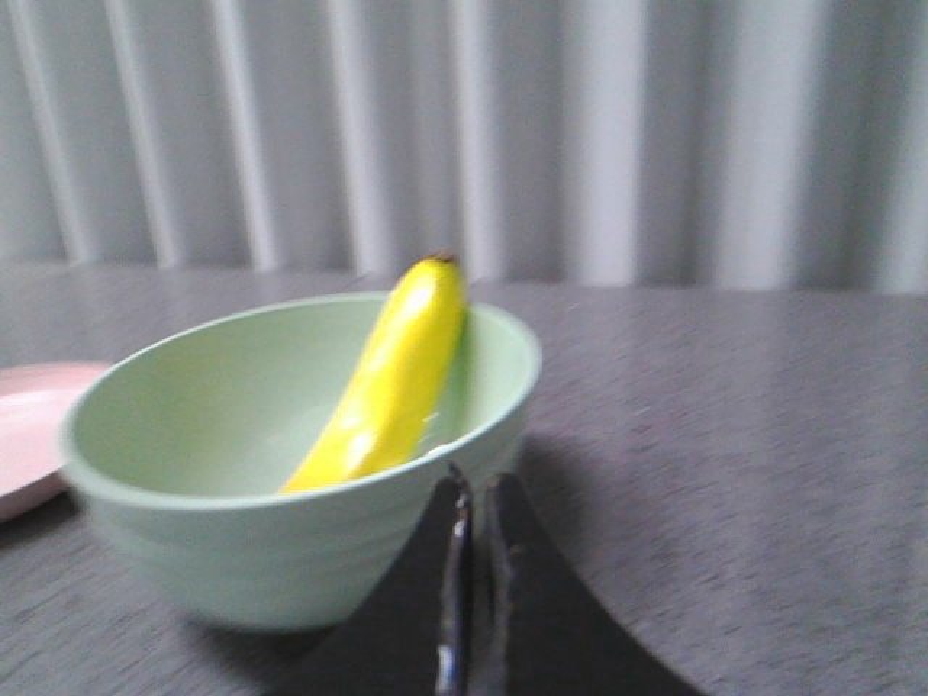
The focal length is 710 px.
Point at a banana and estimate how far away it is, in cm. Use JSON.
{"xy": [374, 428], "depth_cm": 32.7}
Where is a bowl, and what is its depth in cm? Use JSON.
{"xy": [181, 442], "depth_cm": 35.4}
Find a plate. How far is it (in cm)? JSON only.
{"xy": [36, 392], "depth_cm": 50.7}
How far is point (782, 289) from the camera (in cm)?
63.4
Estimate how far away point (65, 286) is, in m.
0.818
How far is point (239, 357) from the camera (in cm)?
38.4
